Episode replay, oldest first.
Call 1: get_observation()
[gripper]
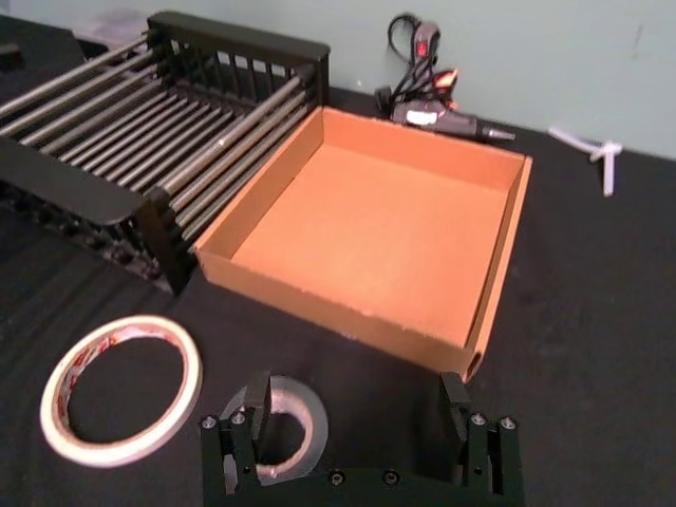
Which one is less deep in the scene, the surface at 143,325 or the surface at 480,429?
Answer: surface at 480,429
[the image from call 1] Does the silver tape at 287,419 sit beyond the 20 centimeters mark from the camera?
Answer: Yes
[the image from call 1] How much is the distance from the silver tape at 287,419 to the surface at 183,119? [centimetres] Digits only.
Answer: 35.4
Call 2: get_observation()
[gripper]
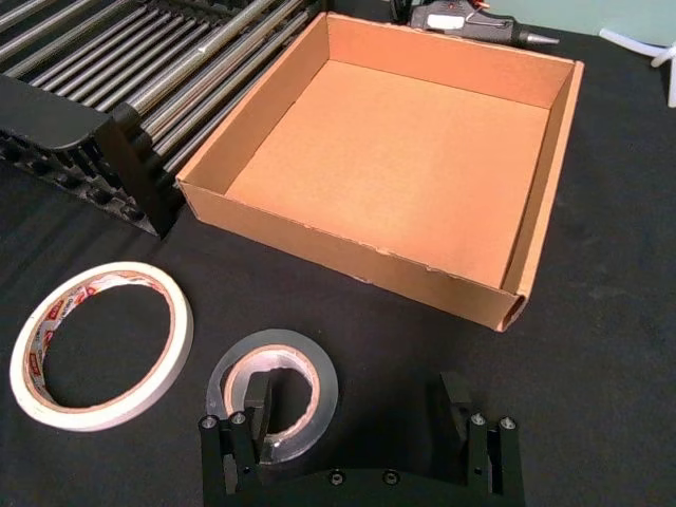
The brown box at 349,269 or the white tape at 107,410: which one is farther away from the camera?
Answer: brown box
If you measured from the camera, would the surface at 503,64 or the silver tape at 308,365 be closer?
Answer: silver tape at 308,365
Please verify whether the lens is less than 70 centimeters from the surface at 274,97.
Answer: Yes
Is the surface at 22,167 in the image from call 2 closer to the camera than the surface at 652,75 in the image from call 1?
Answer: Yes
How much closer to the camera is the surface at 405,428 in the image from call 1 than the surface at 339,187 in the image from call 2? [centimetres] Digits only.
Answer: 3.9
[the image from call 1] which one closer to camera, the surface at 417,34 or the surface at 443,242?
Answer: surface at 443,242
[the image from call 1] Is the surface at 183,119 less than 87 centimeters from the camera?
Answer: Yes
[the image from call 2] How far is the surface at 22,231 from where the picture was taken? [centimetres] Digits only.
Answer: 27.8
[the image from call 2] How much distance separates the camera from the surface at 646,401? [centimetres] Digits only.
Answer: 19.7
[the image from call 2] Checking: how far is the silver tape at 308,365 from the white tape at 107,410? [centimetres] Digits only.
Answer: 9.9
